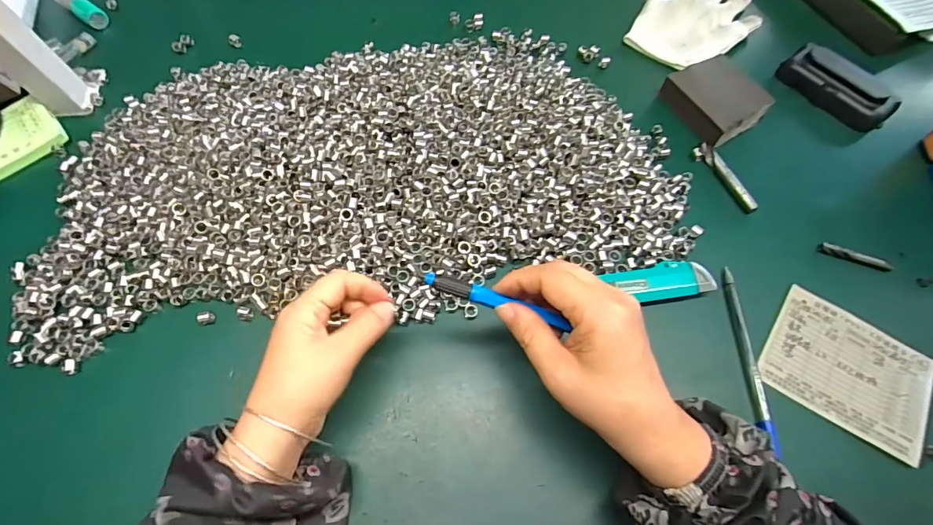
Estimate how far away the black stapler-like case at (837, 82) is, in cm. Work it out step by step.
Opposite edges: (790, 56), (888, 118)
Actual span: about 11.4 cm
Span in the image = sqrt((888 - 790)^2 + (118 - 56)^2) = 116 px
Focal length: about 440 px
Distance = focal length * actual span / span in the image = 440 * 11.4 / 116 = 43.2 cm
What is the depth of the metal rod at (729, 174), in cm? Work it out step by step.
Opposite edges: (701, 145), (754, 211)
Actual span: about 7.6 cm
Span in the image = sqrt((754 - 701)^2 + (211 - 145)^2) = 85 px
Distance = focal length * actual span / span in the image = 440 * 7.6 / 85 = 39.3 cm
